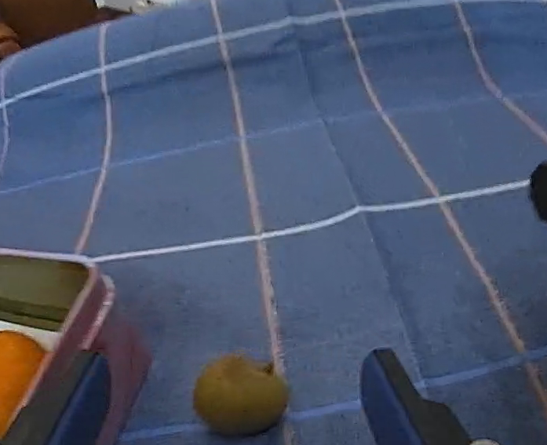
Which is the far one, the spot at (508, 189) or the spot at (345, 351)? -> The spot at (508, 189)
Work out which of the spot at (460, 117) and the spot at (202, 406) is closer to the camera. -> The spot at (202, 406)
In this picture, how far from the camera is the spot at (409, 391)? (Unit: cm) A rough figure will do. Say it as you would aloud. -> Nine centimetres
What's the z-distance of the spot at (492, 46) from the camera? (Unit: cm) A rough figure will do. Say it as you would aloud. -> Thirty-one centimetres
